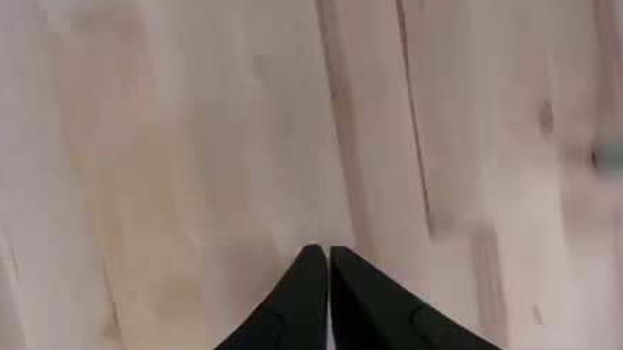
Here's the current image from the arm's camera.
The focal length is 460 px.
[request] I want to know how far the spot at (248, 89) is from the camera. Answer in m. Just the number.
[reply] 0.236
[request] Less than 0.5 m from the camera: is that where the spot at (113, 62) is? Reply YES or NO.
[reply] YES.
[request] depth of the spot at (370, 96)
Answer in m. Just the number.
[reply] 0.250
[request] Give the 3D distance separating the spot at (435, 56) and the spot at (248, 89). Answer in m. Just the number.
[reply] 0.104
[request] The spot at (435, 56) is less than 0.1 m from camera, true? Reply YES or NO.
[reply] NO.
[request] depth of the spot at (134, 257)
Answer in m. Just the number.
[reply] 0.229
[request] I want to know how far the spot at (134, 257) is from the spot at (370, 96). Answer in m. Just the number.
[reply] 0.150
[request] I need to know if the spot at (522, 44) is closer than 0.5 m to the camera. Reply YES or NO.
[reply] YES.
